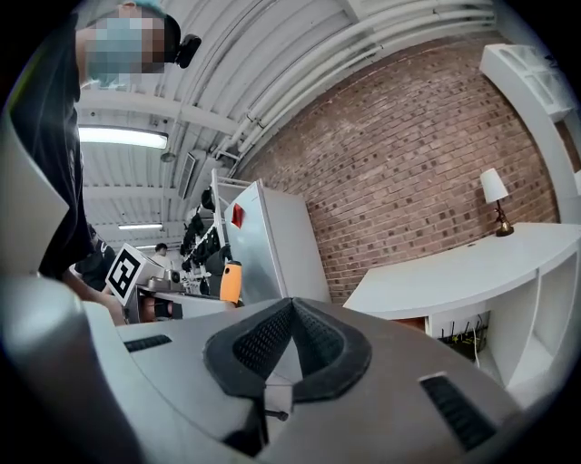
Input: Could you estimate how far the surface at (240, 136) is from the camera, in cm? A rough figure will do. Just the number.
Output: 147
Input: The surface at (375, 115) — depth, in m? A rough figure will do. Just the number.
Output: 0.86
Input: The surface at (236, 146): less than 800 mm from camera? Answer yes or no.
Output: no
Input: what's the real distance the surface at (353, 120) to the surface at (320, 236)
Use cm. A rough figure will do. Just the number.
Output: 114
